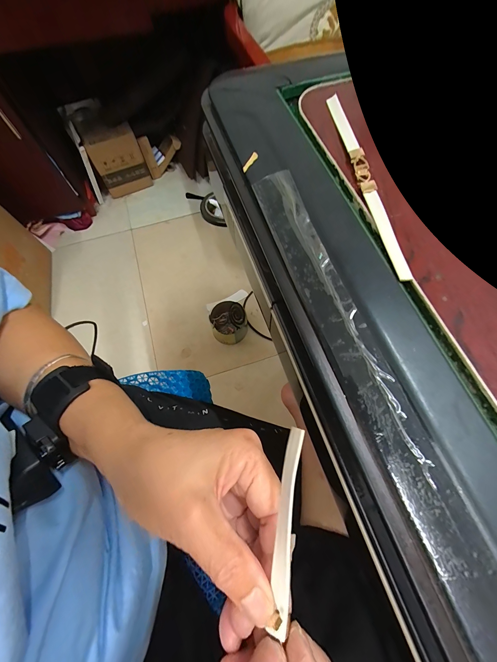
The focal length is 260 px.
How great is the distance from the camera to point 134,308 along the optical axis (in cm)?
106.0

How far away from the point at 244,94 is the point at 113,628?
1.581 feet

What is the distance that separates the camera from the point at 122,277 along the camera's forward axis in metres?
1.162

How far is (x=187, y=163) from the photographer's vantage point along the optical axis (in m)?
1.298

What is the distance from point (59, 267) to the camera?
1.140 meters

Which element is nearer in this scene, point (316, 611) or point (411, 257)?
point (411, 257)

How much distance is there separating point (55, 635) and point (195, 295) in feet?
3.096

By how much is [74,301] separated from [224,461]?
1.240 m

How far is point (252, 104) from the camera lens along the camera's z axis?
0.259 meters

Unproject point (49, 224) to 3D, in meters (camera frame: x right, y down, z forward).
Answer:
(-0.862, -0.462, 1.114)

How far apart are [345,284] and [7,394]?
11.00 inches

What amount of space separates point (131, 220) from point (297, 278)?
119.7cm

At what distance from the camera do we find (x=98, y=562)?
7.77 inches

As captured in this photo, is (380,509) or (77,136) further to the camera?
(77,136)

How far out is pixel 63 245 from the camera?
113.0cm

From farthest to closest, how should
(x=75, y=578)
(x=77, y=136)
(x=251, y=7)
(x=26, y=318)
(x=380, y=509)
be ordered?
1. (x=77, y=136)
2. (x=251, y=7)
3. (x=26, y=318)
4. (x=75, y=578)
5. (x=380, y=509)

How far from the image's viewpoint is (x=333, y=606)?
224mm

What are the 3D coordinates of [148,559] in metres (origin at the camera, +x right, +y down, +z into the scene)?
(-0.091, 0.209, 0.235)

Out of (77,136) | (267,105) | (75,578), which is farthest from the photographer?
(77,136)

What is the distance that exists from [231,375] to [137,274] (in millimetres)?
628

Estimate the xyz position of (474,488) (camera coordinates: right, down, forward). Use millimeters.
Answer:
(121, 84, 138)

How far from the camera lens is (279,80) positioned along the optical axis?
27.3cm

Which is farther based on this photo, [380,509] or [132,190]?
[132,190]
